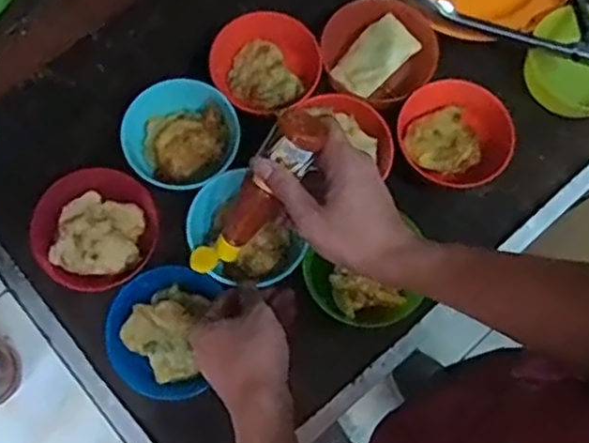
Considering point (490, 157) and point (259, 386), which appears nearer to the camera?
point (259, 386)

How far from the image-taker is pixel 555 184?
0.71 m

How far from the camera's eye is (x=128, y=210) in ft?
2.13

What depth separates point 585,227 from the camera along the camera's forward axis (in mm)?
928

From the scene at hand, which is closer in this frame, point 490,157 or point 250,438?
point 250,438

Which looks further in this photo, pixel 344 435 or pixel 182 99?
pixel 344 435

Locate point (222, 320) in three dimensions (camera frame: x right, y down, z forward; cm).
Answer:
(-5.7, 7.9, 52.8)

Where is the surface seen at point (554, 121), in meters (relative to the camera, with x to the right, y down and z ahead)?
(0.272, -0.105, 0.717)

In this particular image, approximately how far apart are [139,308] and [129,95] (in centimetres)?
25.6

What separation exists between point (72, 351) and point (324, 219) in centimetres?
28.7

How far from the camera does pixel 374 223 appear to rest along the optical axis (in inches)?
20.29

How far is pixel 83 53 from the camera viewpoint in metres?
0.70

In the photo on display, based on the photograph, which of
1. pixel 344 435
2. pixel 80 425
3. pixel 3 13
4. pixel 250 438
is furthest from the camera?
pixel 344 435

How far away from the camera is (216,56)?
0.70 m

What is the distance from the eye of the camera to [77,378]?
2.027ft

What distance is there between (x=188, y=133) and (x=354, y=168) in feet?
0.69

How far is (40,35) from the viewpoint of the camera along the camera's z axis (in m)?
0.39

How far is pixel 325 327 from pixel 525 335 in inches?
8.26

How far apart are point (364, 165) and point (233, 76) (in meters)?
0.24

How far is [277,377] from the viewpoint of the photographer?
48.4 centimetres

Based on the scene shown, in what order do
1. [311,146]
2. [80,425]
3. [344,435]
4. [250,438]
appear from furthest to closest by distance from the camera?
[344,435]
[80,425]
[311,146]
[250,438]

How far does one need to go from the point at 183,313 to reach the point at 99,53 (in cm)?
30.8

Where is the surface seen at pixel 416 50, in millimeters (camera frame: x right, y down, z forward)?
(129, -181, 715)
